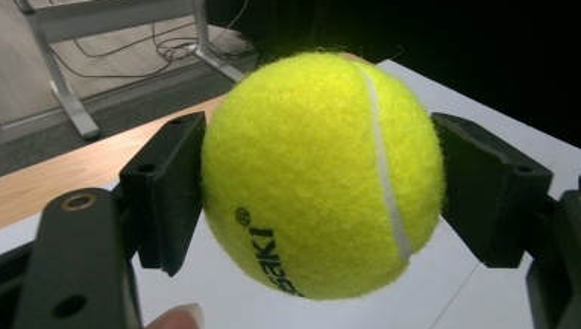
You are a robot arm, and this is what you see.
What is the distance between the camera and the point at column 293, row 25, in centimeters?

Roughly 170.3 centimeters

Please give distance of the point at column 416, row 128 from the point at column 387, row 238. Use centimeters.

Roughly 2.8 centimeters

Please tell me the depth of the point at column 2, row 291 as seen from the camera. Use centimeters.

Roughly 6.5 centimeters

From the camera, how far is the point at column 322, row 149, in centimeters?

Roughly 7.4 centimeters

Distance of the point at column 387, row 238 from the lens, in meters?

Roughly 0.078 meters

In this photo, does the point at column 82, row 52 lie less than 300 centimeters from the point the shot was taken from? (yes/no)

Yes

